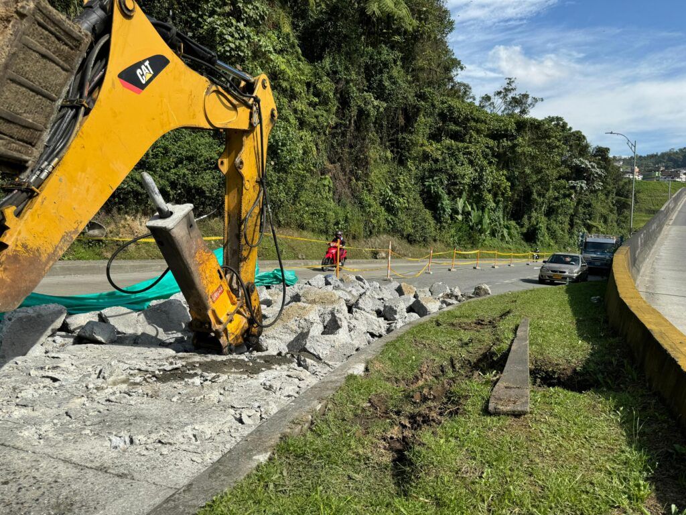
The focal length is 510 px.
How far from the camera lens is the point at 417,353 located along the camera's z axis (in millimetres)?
6629

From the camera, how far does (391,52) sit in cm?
2903

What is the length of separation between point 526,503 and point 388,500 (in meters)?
0.79

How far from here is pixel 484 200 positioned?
37406 millimetres

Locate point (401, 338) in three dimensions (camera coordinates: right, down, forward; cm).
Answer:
(85, 116, 731)

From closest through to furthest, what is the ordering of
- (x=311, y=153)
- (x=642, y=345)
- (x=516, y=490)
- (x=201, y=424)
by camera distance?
(x=516, y=490) < (x=201, y=424) < (x=642, y=345) < (x=311, y=153)

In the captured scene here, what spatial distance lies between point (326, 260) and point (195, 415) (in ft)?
47.5

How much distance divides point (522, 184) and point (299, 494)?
44.0m

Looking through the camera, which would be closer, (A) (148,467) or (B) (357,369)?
(A) (148,467)

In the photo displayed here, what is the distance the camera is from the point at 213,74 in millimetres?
6000

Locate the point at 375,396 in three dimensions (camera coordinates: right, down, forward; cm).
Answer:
(32, 137, 498)

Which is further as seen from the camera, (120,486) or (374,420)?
(374,420)

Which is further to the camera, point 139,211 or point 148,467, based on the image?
point 139,211

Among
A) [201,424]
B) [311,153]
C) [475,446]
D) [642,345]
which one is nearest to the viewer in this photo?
[475,446]

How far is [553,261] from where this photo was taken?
2142 cm

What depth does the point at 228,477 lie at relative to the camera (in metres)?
3.26

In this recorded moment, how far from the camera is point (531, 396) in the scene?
4.42 metres

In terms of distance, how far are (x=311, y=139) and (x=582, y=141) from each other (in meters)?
49.0

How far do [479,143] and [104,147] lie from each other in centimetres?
3612

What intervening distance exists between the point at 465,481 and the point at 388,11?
25293mm

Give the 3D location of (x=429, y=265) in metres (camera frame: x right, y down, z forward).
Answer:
(3.75, 0.36, 21.91)

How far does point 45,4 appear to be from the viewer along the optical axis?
2982mm

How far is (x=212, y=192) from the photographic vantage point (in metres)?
18.4
